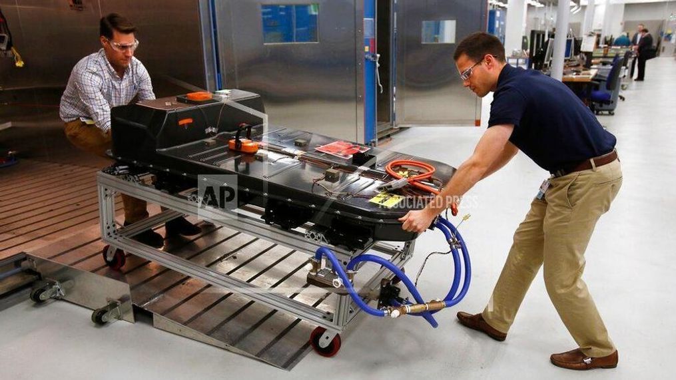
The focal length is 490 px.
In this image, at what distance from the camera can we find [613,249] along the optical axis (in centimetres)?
318

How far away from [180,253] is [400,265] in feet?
4.43

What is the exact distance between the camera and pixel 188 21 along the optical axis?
11.6ft

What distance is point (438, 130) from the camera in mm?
7062

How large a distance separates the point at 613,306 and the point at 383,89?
4649 millimetres

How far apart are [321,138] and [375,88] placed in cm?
310

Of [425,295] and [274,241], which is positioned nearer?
[274,241]

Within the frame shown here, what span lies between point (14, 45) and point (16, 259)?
2.76 m

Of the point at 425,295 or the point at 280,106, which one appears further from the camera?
the point at 280,106

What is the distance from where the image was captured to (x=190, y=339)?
2285 mm

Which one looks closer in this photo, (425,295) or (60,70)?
(425,295)

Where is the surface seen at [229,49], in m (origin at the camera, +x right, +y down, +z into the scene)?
(-0.84, -1.09, 3.79)

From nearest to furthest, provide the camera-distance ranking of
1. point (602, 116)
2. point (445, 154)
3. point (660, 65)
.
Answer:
point (445, 154) < point (602, 116) < point (660, 65)

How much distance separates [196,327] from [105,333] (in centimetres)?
46

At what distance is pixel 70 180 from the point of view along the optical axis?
419 centimetres

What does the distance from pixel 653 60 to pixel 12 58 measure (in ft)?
75.2

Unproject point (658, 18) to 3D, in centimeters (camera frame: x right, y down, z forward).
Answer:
(1405, -753, 2147)

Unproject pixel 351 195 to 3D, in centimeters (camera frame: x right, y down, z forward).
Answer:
(5, 2, 192)

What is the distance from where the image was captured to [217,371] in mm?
2070

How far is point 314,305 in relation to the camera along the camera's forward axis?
2.39 meters

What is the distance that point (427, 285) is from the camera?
2781 millimetres

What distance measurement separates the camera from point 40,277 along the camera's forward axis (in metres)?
2.66

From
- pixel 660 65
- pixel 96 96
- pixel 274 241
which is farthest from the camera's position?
pixel 660 65
